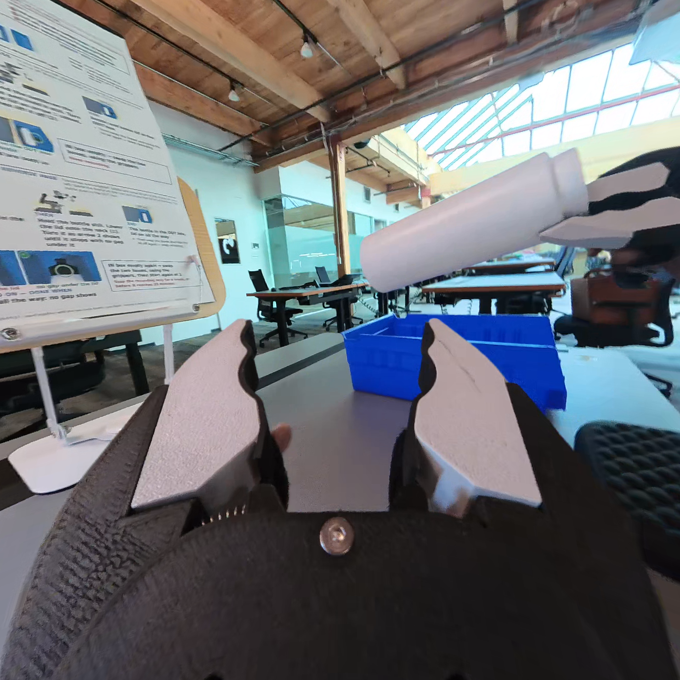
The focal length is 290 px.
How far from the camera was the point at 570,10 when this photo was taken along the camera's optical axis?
2.772 m

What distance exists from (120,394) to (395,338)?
9.506 ft

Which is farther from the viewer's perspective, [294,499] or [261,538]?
[294,499]

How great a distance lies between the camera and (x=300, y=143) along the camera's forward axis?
4817mm

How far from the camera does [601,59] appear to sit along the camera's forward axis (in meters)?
3.836

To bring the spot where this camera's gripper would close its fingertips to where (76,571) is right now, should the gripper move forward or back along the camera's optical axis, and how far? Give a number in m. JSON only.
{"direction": "back", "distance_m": 0.095}

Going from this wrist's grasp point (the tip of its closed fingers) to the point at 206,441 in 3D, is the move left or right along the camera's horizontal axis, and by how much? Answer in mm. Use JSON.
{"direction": "left", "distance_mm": 32}

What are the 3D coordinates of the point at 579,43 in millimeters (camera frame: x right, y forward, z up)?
(2407, 2871, 2981)

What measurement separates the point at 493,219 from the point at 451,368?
20.7 cm

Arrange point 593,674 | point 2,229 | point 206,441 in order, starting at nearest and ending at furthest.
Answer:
point 593,674 → point 206,441 → point 2,229

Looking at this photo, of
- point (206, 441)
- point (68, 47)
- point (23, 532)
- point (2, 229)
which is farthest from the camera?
point (68, 47)

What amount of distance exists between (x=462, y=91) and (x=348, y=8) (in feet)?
5.692

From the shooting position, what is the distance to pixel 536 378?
0.325m

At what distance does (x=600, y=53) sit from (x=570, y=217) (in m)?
4.537

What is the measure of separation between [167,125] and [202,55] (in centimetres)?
121.5

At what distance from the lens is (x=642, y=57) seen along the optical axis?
8.698ft

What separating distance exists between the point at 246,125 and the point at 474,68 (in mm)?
3403

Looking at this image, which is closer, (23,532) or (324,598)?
(324,598)

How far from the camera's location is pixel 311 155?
4933 millimetres

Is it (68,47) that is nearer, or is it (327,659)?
(327,659)

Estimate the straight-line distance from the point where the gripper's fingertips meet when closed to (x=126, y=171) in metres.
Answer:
0.452

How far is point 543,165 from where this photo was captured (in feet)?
0.722

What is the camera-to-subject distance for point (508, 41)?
3.150 m

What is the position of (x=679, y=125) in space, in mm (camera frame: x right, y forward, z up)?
(5313, 4465, 3356)

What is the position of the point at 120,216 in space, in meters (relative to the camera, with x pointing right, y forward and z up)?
(-0.293, 0.382, 0.165)

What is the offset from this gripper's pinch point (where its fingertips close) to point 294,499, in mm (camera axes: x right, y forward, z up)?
(-40, 113, -153)

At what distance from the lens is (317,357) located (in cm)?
69.7
